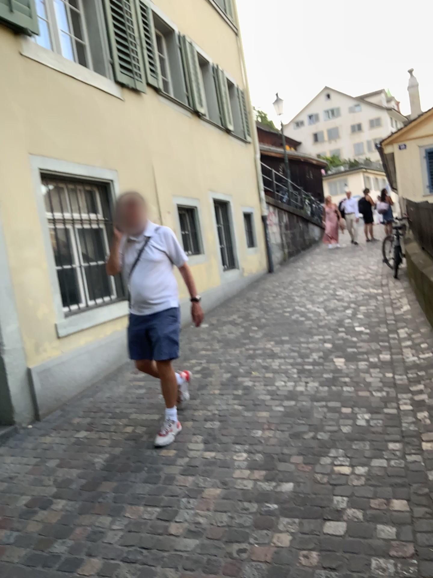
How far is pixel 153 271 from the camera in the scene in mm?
3393

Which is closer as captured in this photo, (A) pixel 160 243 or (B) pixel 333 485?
(B) pixel 333 485

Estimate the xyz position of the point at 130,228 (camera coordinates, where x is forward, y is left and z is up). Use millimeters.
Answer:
(3389, 604, 413)

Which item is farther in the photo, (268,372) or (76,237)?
(76,237)

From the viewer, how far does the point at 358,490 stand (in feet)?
8.20

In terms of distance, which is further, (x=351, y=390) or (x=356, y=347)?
(x=356, y=347)

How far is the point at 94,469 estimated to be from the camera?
3062 millimetres

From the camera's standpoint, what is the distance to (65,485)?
115 inches

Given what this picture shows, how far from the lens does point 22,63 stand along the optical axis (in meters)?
4.23

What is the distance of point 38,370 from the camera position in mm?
4051

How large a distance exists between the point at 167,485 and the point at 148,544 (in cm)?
49

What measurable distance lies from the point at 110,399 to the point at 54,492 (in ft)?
4.45

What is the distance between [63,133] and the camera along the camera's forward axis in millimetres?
4809

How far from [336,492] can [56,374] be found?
2.67 meters

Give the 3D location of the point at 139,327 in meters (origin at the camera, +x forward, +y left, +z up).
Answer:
(3.40, 0.54, -0.28)

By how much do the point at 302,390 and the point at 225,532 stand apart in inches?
69.3

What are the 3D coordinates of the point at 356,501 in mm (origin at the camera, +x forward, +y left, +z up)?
(2410, -690, -1061)

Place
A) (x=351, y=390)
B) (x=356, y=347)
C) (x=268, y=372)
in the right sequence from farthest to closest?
(x=356, y=347) → (x=268, y=372) → (x=351, y=390)

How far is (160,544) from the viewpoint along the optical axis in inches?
90.0

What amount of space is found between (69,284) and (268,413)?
2.32m

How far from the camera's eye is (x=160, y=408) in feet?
12.8

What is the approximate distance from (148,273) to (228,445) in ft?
4.16

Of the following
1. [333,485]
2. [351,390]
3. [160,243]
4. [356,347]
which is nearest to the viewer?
[333,485]
